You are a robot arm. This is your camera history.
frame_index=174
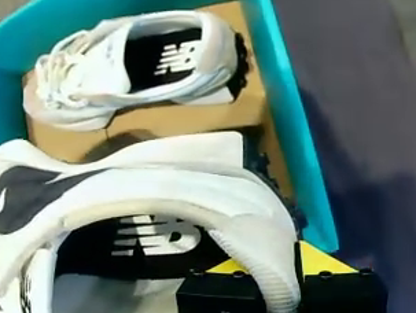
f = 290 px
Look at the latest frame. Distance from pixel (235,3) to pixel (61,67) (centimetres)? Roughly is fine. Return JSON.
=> {"value_cm": 23}
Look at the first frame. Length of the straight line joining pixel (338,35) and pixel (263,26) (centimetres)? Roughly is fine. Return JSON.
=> {"value_cm": 16}
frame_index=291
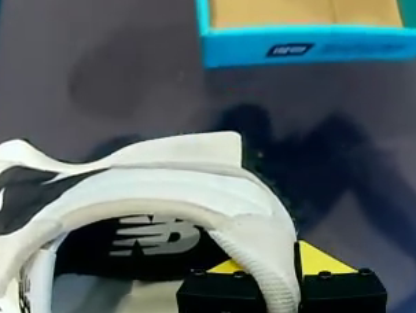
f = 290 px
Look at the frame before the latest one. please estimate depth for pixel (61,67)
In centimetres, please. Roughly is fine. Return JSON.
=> {"value_cm": 27}
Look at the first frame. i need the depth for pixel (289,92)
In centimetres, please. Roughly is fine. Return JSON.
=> {"value_cm": 21}
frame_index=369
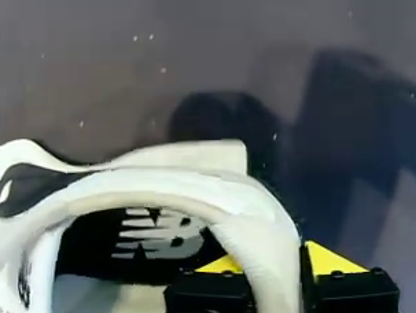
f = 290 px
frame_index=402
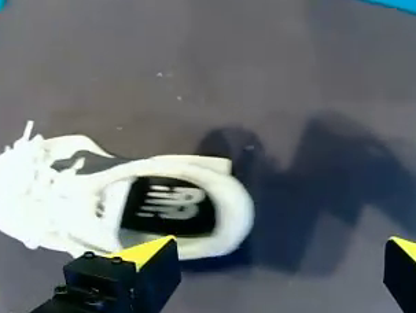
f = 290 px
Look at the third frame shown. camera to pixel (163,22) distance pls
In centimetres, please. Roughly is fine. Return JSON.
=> {"value_cm": 19}
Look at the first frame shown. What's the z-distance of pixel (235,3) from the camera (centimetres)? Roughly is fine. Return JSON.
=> {"value_cm": 33}
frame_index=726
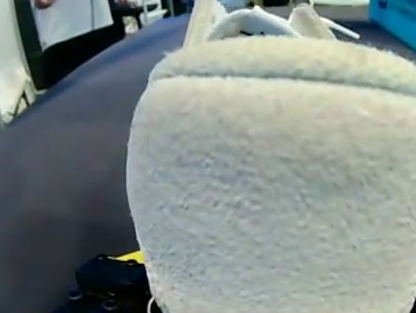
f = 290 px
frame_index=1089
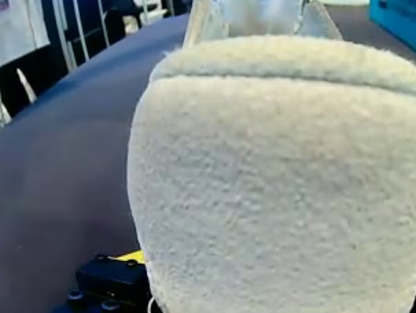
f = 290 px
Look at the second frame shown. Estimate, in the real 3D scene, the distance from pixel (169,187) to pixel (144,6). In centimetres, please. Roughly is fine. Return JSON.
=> {"value_cm": 40}
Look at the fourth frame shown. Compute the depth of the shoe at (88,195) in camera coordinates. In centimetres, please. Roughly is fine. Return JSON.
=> {"value_cm": 20}
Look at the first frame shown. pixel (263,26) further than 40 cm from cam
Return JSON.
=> {"value": false}
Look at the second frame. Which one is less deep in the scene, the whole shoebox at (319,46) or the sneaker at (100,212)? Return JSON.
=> {"value": "sneaker"}
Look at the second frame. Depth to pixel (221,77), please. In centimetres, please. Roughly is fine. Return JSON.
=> {"value_cm": 41}
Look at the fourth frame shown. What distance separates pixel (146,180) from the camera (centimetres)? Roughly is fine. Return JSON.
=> {"value_cm": 26}
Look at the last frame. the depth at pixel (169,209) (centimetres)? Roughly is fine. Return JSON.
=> {"value_cm": 6}
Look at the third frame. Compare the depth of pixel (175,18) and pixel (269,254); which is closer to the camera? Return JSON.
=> {"value": "pixel (269,254)"}
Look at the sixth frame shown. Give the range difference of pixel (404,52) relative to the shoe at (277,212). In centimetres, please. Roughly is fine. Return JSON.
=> {"value_cm": 29}
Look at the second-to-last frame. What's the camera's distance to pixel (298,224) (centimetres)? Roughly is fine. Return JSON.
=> {"value_cm": 5}
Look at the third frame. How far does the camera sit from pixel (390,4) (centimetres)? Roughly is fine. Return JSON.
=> {"value_cm": 20}
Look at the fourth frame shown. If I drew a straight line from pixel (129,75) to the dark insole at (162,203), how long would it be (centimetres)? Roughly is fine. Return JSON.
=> {"value_cm": 14}
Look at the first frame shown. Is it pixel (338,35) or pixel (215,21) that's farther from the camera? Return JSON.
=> {"value": "pixel (338,35)"}
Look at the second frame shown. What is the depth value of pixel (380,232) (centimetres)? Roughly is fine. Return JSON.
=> {"value_cm": 43}
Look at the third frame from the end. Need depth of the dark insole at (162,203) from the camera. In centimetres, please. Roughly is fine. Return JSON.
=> {"value_cm": 26}
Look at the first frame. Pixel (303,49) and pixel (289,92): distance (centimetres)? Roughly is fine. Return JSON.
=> {"value_cm": 16}
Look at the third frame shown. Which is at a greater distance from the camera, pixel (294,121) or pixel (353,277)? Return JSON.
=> {"value": "pixel (294,121)"}
